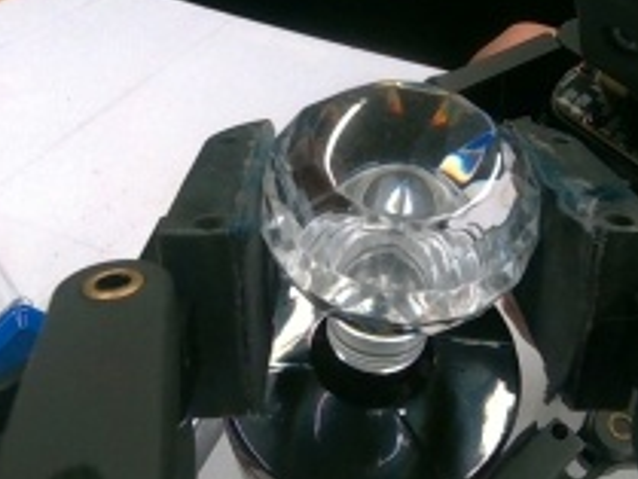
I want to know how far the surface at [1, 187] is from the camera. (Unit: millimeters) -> 333 mm
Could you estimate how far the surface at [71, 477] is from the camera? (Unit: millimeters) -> 54 mm
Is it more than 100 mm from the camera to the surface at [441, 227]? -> no
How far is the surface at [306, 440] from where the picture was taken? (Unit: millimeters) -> 115 mm
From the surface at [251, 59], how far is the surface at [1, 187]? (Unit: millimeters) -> 203 mm
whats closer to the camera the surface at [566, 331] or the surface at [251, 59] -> the surface at [566, 331]
